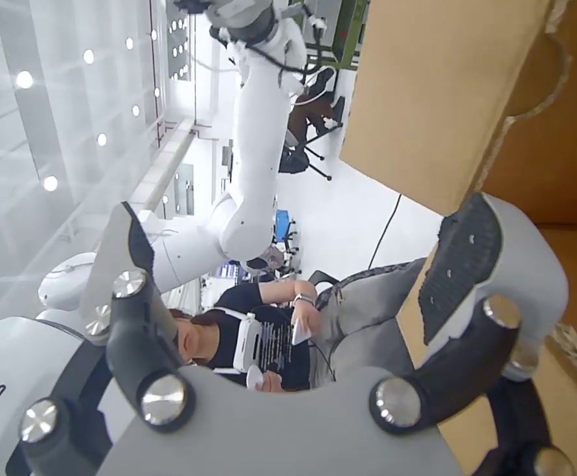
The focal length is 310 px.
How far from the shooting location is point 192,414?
0.061 meters

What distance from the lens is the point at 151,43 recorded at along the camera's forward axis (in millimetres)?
5785

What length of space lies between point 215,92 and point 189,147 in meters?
1.257

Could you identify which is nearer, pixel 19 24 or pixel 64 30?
pixel 19 24

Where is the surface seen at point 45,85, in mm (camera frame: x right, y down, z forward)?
(-3476, -2131, 4017)

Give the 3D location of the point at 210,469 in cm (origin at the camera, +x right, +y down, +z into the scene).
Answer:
(-1.3, 3.8, 5.5)

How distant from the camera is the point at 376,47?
269mm

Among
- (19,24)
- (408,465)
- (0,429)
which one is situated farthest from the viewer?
(19,24)

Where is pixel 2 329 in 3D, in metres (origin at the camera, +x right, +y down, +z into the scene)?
(-0.346, 0.112, 0.378)

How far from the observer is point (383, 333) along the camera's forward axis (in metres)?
0.884

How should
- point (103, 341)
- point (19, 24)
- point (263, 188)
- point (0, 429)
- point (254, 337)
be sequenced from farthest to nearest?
point (19, 24) → point (254, 337) → point (263, 188) → point (0, 429) → point (103, 341)

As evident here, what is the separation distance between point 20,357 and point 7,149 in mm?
5134

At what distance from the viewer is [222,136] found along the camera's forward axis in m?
6.259

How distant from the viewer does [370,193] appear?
87.54 inches

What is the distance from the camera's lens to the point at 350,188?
2567 mm

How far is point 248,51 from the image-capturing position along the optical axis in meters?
0.351

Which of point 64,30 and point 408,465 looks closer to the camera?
point 408,465

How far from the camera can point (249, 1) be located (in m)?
0.273

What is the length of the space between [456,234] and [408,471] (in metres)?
0.058

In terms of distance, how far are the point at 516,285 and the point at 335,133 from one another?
310.7cm

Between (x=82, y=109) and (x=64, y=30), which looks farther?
(x=82, y=109)

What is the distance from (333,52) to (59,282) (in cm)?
171.5
